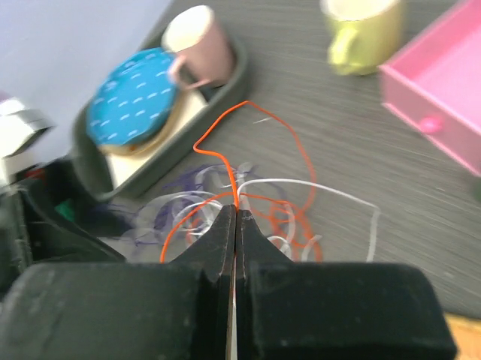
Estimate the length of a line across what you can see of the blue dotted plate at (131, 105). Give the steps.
True span ≈ 18.9 cm
Opposite edges: (107, 144), (165, 52)
Span in the image = √((165 - 107)² + (144 - 52)²) = 109 px
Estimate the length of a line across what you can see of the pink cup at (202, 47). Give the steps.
True span ≈ 8.4 cm
Opposite edges: (176, 54), (227, 41)
Span in the image = √((227 - 176)² + (54 - 41)²) = 53 px
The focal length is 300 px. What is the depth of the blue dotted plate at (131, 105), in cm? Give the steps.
Distance from the camera = focal length · true span / span in the image = 300 · 18.9 / 109 = 52.0 cm
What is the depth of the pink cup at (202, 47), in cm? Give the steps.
Distance from the camera = focal length · true span / span in the image = 300 · 8.4 / 53 = 47.5 cm
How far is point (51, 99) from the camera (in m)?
0.67
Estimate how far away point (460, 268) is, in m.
0.29
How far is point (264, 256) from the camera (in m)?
0.08
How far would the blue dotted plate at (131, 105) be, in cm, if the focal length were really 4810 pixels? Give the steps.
Distance from the camera = focal length · true span / span in the image = 4810 · 18.9 / 109 = 834.0 cm
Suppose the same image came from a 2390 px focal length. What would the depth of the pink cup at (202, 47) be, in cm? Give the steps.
Distance from the camera = focal length · true span / span in the image = 2390 · 8.4 / 53 = 378.8 cm
